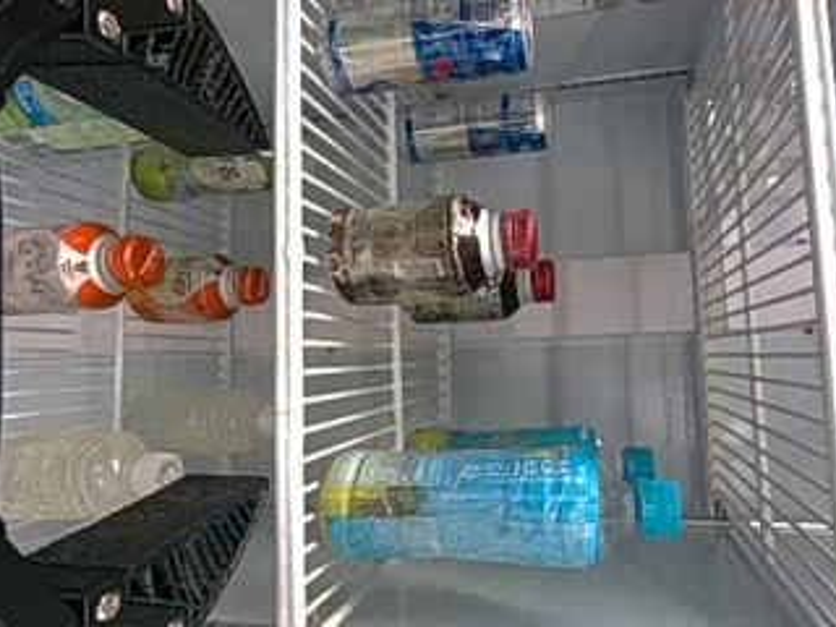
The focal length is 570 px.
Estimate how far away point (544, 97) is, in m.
0.485
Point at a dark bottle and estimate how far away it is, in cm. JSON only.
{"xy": [416, 252], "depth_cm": 33.3}
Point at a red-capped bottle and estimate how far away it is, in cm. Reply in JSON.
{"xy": [74, 267], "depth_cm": 38.8}
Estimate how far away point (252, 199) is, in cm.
70.0
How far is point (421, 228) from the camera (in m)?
0.332
